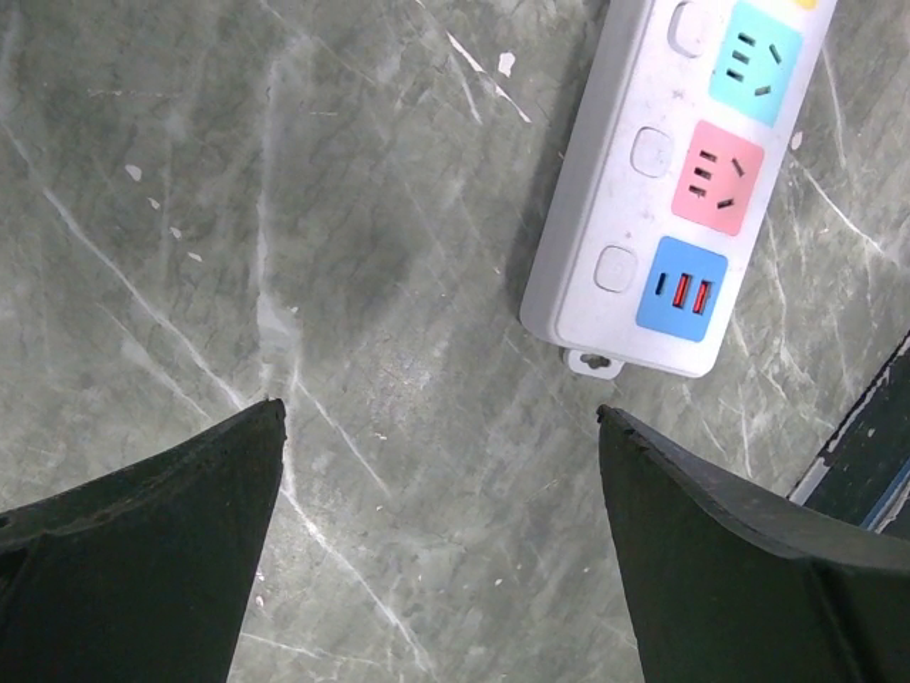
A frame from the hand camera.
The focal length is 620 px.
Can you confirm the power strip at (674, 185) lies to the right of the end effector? Yes
